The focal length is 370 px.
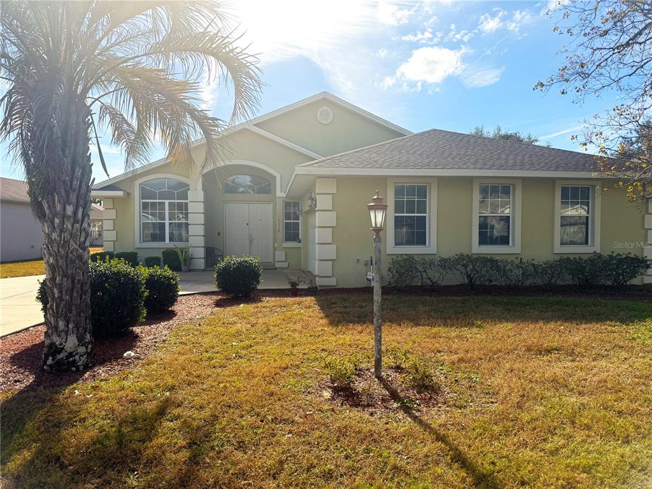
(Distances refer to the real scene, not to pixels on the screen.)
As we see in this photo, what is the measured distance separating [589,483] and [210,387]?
331 cm

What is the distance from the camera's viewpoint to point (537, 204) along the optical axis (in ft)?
32.0

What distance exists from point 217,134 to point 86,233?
7.63 ft

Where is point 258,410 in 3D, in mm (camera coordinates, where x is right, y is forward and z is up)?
(-618, 3414, -1526)

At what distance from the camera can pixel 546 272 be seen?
9.26 metres

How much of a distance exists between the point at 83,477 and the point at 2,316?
6.39 meters

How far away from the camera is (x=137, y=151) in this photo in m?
6.49

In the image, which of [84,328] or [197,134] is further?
[197,134]

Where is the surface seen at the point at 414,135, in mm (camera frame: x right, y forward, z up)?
(2919, 12281, 3615)

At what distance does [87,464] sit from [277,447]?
1395mm

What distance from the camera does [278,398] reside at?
12.0 ft

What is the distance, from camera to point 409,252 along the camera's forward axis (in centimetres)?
945

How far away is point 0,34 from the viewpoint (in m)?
4.01

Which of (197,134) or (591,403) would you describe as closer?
(591,403)

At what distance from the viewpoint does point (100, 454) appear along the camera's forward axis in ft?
9.33

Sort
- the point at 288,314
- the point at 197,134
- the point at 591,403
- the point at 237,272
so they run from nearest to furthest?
the point at 591,403
the point at 197,134
the point at 288,314
the point at 237,272

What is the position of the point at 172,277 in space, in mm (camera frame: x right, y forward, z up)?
(-2972, 7172, -634)

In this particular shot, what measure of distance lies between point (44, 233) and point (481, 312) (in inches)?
271

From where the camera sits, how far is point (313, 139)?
1705 cm

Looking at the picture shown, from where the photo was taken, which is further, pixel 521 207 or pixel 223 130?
pixel 521 207

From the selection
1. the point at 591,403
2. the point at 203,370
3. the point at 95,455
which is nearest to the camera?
the point at 95,455

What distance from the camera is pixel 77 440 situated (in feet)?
9.86

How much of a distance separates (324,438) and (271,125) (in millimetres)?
15749
